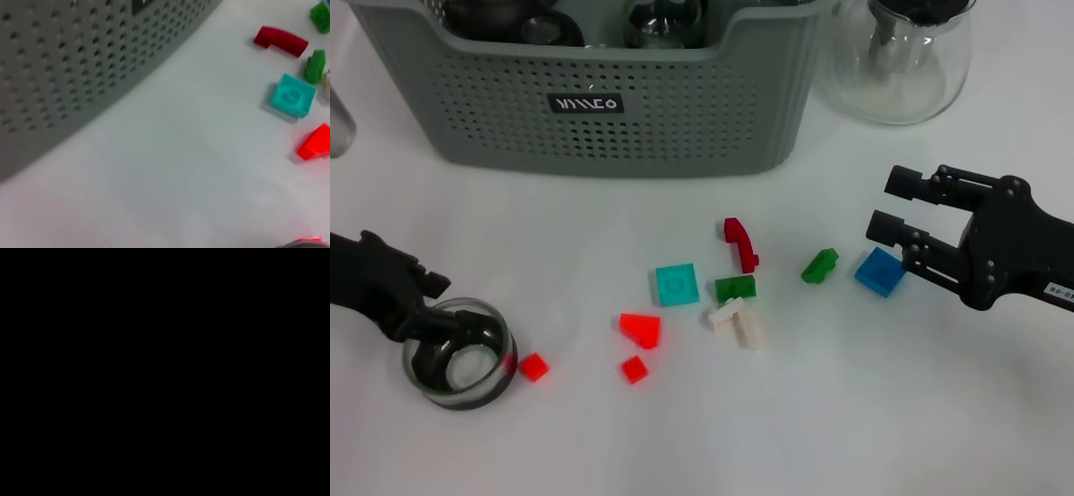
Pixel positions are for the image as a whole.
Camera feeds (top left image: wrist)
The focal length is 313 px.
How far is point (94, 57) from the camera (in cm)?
18.6
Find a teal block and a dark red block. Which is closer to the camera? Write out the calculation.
Teal block: pixel (293, 96), depth ~ 27.9 cm
Dark red block: pixel (281, 40), depth ~ 31.4 cm
Comparison: 27.9 < 31.4
Closer: teal block
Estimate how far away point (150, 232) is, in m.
0.221
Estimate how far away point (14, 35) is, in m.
0.132
